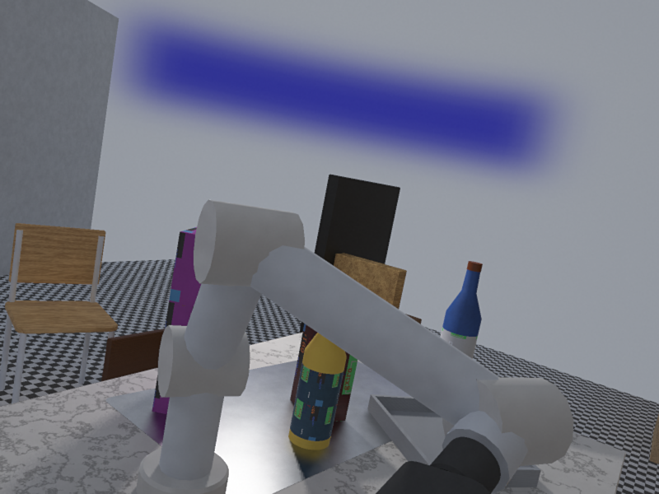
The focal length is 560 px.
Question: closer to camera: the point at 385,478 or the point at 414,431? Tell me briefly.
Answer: The point at 385,478.

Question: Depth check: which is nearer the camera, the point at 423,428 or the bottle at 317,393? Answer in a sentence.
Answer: The nearer one is the bottle at 317,393.

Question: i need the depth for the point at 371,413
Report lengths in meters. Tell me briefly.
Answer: Estimated at 1.050 meters.

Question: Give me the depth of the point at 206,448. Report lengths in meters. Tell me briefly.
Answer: Roughly 0.678 meters.

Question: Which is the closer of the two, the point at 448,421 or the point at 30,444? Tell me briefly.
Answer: Should be the point at 448,421.

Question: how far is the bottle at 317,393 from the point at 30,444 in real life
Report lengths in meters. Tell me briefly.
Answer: Straight line: 0.401 meters.

